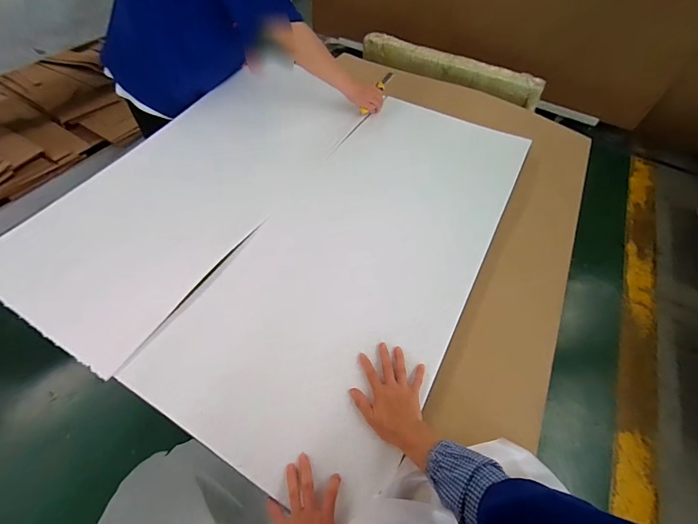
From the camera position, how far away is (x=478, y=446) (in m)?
0.586

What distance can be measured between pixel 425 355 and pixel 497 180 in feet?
1.765

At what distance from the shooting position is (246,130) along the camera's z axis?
103.2 cm

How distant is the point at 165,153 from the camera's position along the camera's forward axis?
97.7 centimetres

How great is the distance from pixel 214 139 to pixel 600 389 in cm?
188.8

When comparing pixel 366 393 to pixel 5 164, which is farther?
pixel 5 164

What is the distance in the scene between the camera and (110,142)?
180.5cm

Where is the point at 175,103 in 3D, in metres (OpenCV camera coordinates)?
(-0.570, -0.520, 1.102)

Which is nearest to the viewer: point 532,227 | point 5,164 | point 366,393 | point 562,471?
point 366,393

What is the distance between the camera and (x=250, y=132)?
1.030m

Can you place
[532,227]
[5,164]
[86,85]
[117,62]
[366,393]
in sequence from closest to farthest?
1. [366,393]
2. [532,227]
3. [117,62]
4. [5,164]
5. [86,85]

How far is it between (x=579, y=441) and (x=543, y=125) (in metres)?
1.275

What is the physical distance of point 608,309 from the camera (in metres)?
1.769

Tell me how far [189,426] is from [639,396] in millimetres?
1917

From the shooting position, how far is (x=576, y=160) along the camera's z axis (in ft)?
3.568

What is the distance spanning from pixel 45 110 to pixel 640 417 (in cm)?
347.7

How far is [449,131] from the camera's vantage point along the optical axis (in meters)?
0.966

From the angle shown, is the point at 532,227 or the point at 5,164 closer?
the point at 532,227

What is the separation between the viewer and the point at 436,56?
4.847 feet

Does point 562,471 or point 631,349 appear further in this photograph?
point 631,349

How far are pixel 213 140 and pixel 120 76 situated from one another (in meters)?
0.367

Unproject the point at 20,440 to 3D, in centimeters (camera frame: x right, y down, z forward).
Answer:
(-121.5, 66.1, 124.2)

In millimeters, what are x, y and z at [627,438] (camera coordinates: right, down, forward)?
(1183, 751, 1427)
